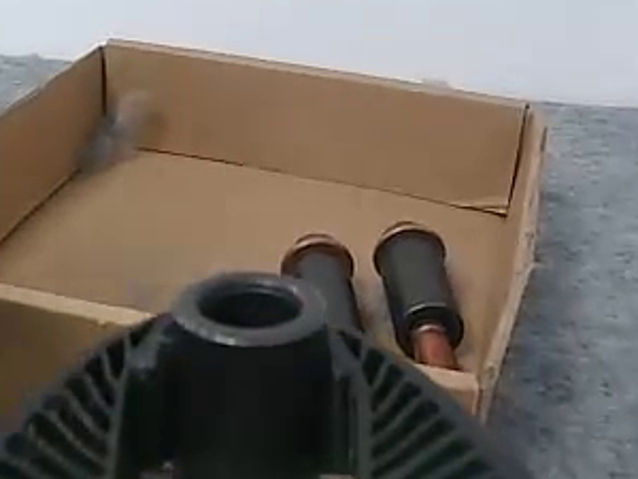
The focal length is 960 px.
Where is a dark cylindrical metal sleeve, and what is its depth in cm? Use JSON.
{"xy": [254, 354], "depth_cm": 11.0}
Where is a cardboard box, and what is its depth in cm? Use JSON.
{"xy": [286, 162], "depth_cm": 33.9}
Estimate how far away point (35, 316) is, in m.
0.195
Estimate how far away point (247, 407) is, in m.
0.113
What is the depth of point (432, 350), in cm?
24.3
